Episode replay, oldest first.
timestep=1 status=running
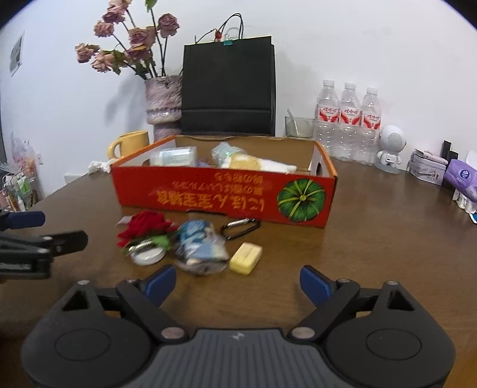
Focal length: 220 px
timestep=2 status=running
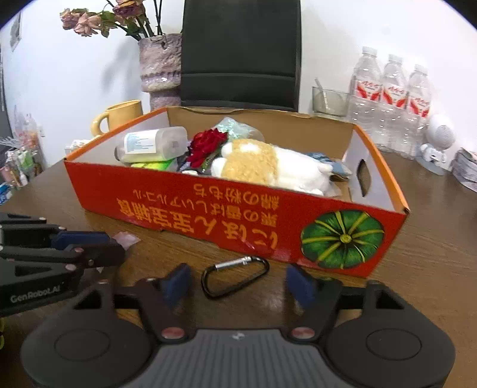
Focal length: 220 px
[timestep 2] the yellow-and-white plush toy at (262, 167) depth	0.19 meters.
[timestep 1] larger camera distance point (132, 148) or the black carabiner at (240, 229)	Point (132, 148).
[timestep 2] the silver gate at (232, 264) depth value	0.17 meters.
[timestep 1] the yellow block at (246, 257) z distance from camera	0.22 meters.
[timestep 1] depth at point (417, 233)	0.26 meters.
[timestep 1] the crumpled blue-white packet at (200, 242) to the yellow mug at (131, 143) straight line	0.49 meters.
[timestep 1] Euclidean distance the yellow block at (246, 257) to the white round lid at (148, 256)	0.10 meters.
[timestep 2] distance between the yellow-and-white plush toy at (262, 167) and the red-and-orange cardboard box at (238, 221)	0.06 meters.
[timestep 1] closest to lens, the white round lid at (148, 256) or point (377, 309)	Point (377, 309).
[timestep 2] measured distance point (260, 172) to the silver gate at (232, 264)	0.08 meters.
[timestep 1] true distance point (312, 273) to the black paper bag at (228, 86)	0.54 meters.
